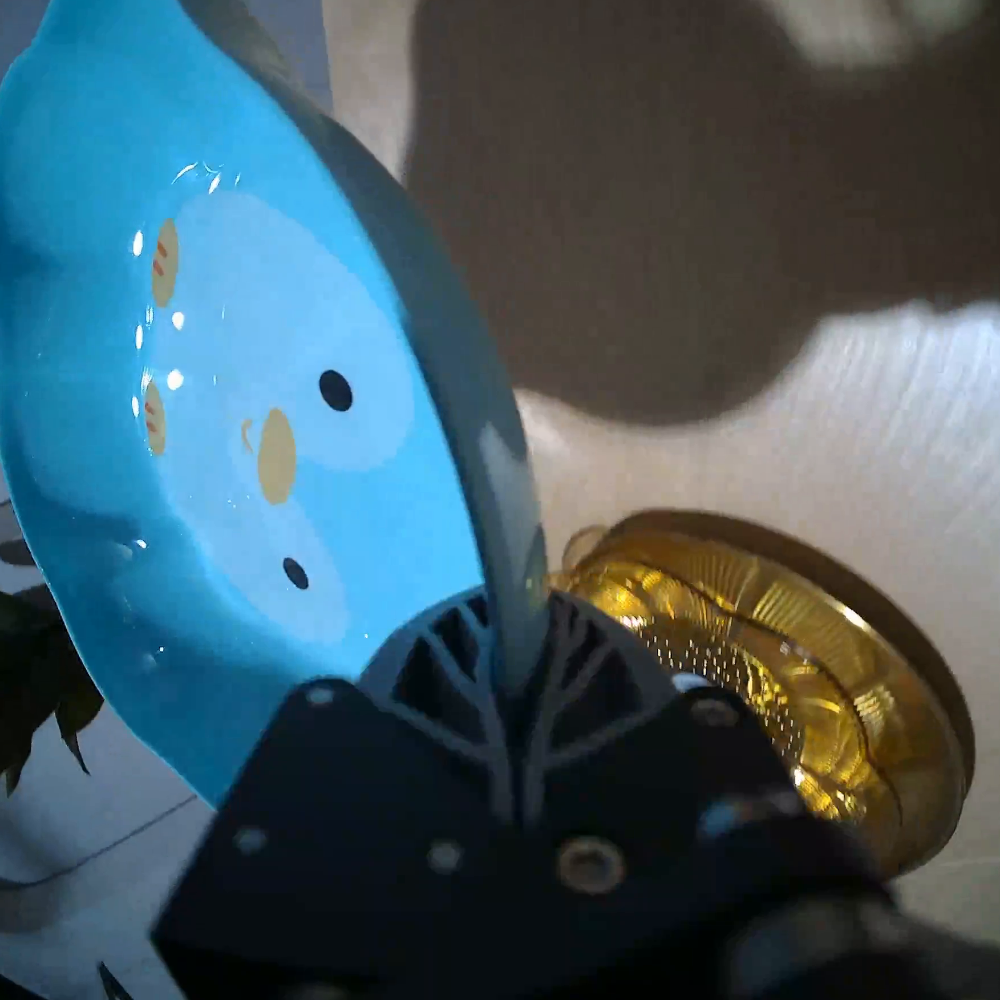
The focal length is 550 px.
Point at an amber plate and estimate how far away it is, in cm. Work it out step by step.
Position in the image: (766, 662)
Edge pixels: (634, 513), (963, 804)
Size in the image = sqrt((963 - 634)^2 + (804 - 513)^2) = 439 px
Physical size: about 19.6 cm
Distance = focal length * physical size / size in the image = 550 * 19.6 / 439 = 24.6 cm
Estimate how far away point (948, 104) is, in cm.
12.9
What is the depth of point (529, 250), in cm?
26.7
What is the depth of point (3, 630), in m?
0.949
